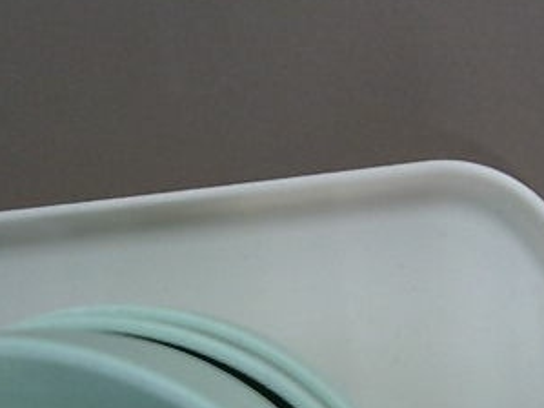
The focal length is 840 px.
1. Could you estimate how far the spot at pixel column 453, row 130 is from the camera, in inches?
Approximately 8.6 inches.
2. Depth estimate for the spot at pixel column 139, row 13, please. (in inches)
The spot at pixel column 139, row 13 sits about 9.2 inches away.
3. Camera distance of the spot at pixel column 293, row 15, in inches?
8.9 inches or so.
